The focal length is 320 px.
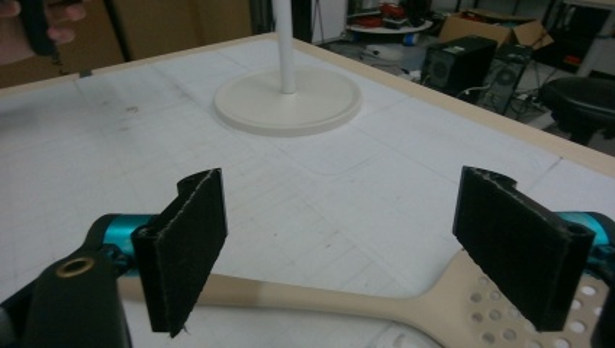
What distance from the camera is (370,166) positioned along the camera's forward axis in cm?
33.2

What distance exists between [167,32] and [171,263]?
2.063m

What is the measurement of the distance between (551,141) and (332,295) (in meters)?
0.334

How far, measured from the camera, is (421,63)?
239.3 centimetres

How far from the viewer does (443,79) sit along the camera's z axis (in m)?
1.578

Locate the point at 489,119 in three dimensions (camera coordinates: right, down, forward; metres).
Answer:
(0.237, -0.070, 0.408)

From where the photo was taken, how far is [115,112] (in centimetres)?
43.2

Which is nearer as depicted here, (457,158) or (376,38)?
(457,158)

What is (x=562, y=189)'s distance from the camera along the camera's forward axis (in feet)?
0.982

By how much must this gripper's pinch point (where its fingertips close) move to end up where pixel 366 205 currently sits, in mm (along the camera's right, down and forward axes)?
(45, 22, 174)

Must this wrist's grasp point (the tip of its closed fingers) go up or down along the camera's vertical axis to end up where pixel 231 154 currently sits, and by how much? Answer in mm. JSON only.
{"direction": "up", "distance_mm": 28}

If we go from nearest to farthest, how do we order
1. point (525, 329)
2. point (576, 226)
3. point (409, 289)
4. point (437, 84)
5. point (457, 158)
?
point (576, 226) < point (525, 329) < point (409, 289) < point (457, 158) < point (437, 84)

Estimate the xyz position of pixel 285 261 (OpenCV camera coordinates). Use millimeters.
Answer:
(-17, 67, 239)

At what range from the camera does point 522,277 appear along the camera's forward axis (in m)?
0.073

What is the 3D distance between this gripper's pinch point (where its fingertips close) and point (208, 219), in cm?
4.4

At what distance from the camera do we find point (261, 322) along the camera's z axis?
20.1cm

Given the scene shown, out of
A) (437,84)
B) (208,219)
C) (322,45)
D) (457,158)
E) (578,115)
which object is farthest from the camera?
(322,45)

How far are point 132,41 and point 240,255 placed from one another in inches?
74.06

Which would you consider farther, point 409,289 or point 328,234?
point 328,234

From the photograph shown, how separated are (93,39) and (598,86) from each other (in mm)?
2179

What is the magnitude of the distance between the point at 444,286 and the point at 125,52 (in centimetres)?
208.2

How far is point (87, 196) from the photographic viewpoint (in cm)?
29.8

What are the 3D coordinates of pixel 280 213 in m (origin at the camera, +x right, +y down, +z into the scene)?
(-0.023, 0.036, 0.279)

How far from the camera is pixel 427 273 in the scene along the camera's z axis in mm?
230

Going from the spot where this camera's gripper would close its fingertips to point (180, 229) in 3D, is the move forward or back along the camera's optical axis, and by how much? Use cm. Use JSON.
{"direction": "back", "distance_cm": 4.0}

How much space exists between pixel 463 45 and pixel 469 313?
172.2 centimetres
